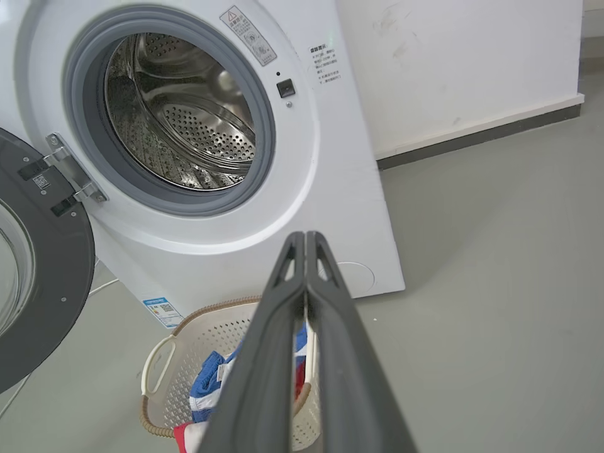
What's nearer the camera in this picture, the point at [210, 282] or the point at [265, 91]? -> The point at [265, 91].
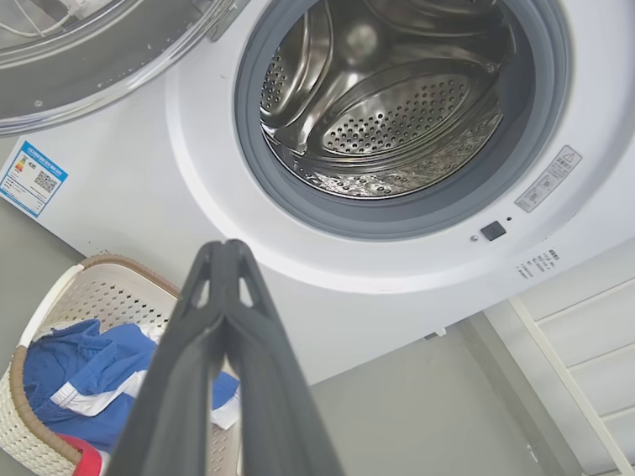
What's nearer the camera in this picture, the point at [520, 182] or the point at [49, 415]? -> The point at [49, 415].
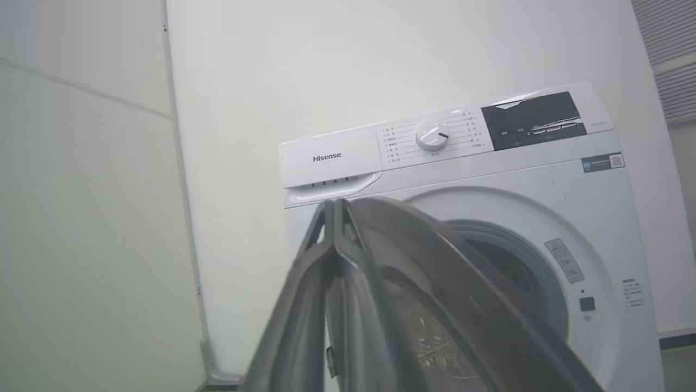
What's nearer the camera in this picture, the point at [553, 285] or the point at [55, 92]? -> The point at [553, 285].
